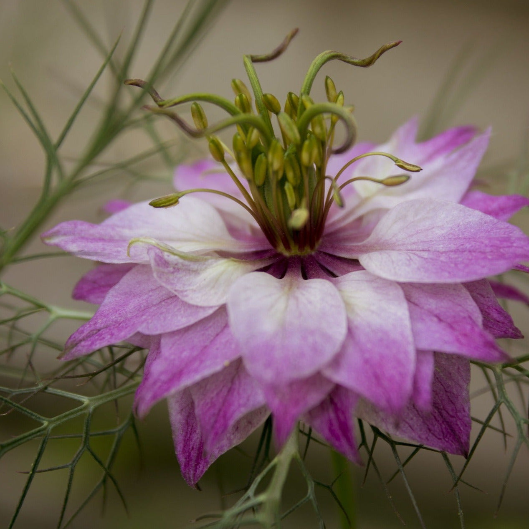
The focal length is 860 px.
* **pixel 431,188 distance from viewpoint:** 8.1 cm
